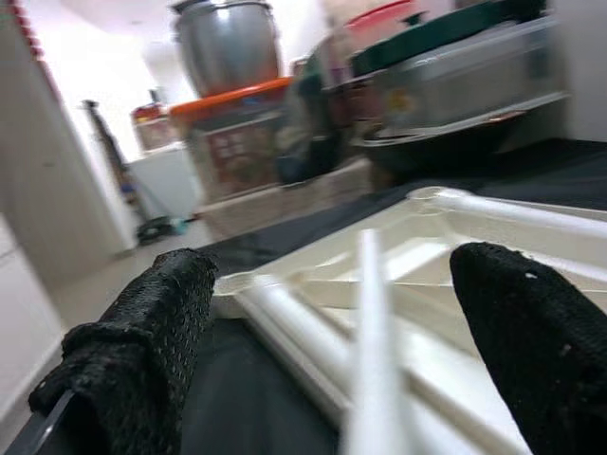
Of pixel (320, 101) and pixel (509, 356), the camera is closer to pixel (509, 356).
As for pixel (525, 219) and pixel (235, 140), the farther away is pixel (235, 140).
The vector from pixel (226, 228) to pixel (320, 101) has a length of forty-five centimetres.
The camera sees pixel (568, 428) at a depth of six centimetres.
The z-distance from the camera to pixel (299, 220) is seventy-seven centimetres.
The distance between the lens and pixel (226, 228) is one hundred eleven centimetres.
The estimated distance from pixel (568, 428) to pixel (235, 140) is one hundred seven centimetres.
